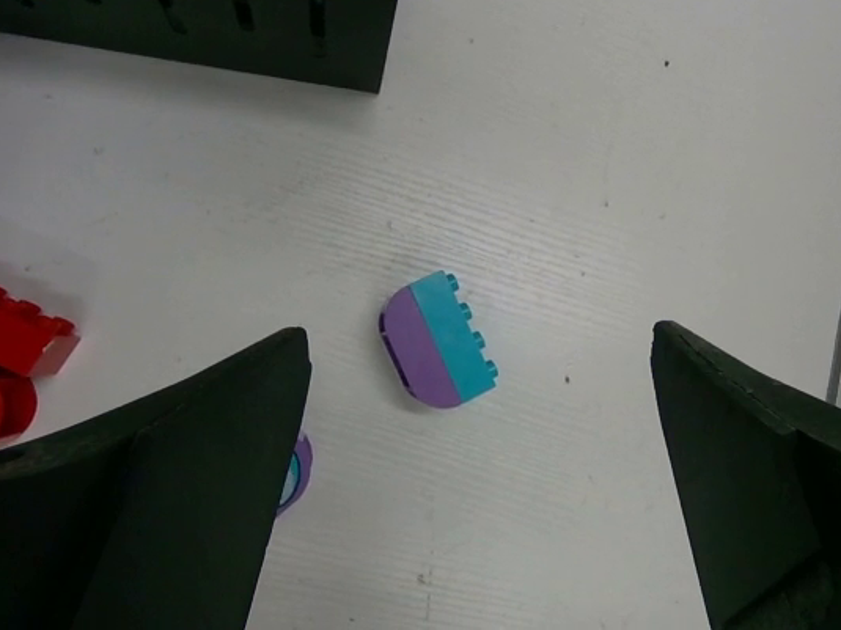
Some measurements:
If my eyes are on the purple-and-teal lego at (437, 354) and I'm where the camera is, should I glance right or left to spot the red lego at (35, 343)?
left
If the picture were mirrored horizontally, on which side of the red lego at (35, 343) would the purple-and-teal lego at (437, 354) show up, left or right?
left
